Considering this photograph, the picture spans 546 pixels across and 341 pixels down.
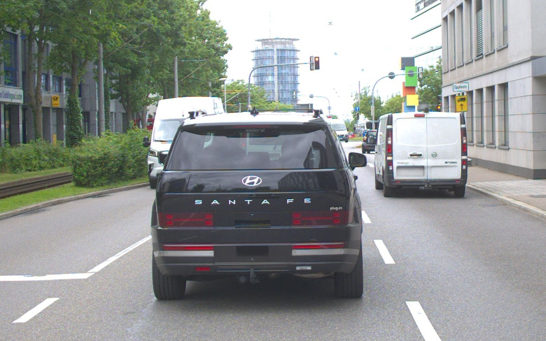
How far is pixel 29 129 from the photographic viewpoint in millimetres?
64118

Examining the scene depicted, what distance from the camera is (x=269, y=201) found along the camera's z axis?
958 centimetres

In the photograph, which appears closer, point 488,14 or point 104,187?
point 104,187

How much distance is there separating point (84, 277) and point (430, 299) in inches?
164

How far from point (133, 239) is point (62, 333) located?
9022 mm

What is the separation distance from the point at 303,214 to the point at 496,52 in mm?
32625

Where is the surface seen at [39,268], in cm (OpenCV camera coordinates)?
(-283, 117, 1456)

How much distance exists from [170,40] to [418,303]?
6267 cm

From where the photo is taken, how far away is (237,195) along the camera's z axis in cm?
961

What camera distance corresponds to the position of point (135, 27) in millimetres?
65234

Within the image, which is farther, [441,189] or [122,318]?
[441,189]

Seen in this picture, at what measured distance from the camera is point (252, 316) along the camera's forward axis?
32.5 feet

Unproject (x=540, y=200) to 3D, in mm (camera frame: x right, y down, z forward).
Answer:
(5468, 616, 24436)

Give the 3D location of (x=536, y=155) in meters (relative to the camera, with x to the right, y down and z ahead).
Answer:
(7.36, -0.41, 33.47)

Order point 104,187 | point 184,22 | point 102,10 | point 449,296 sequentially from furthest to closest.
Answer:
1. point 184,22
2. point 102,10
3. point 104,187
4. point 449,296

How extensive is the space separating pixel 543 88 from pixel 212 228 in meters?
24.0

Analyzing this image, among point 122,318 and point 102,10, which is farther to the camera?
point 102,10

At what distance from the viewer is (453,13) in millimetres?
53902

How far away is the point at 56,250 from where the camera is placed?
1689 centimetres

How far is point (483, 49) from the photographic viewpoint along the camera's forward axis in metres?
43.8

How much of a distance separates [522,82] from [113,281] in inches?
976

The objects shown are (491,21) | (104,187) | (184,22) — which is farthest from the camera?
(184,22)

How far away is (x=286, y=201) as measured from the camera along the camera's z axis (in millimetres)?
9584
